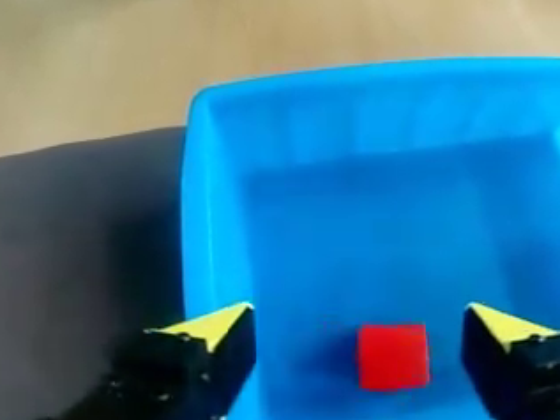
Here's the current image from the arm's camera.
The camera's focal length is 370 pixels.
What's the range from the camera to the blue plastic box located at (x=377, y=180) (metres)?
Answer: 0.20 metres, roughly.
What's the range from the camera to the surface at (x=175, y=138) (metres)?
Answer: 0.25 metres, roughly.
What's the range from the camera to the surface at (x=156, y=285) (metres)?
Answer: 0.21 metres, roughly.
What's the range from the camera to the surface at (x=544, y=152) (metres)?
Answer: 0.19 metres, roughly.
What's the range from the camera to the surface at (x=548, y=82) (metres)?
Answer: 0.15 metres, roughly.
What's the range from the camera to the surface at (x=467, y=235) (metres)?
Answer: 0.19 metres, roughly.
